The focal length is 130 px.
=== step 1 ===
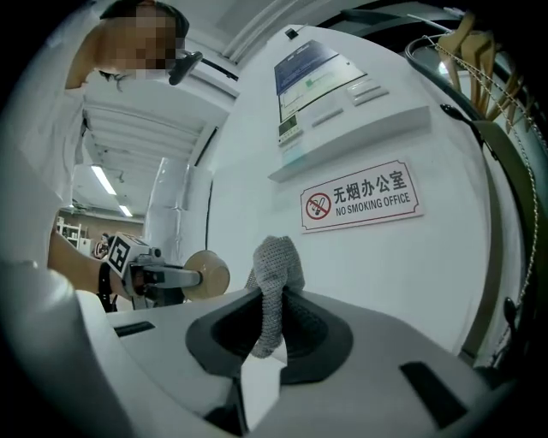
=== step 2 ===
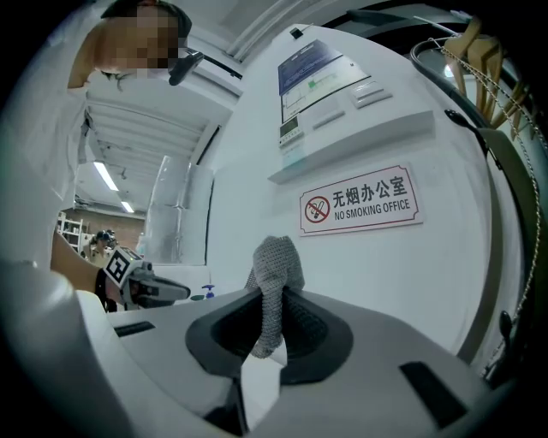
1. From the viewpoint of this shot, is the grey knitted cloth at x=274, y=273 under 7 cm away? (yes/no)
no
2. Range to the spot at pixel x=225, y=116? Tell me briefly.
107.2 cm or so.
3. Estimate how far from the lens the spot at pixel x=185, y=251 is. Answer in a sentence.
It's 66.6 cm away.
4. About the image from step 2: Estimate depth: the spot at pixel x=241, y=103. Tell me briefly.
About 93.3 cm from the camera.
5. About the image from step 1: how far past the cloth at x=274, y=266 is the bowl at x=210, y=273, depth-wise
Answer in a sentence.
The bowl at x=210, y=273 sits 11.8 cm further back.
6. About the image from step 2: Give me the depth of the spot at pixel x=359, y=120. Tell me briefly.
Looks like 19.6 cm.
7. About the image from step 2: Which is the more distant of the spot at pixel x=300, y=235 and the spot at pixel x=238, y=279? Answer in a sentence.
The spot at pixel x=238, y=279 is the more distant one.
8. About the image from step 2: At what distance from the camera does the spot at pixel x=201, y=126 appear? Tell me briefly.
Somewhere near 141.4 cm.
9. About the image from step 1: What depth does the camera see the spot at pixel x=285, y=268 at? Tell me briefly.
9.8 cm or so.
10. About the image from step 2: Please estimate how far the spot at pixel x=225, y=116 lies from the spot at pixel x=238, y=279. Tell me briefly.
147.4 cm
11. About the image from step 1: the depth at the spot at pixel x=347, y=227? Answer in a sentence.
It's 24.3 cm away.
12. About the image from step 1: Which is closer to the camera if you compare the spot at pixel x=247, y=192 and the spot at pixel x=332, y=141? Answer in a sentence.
The closer one is the spot at pixel x=332, y=141.
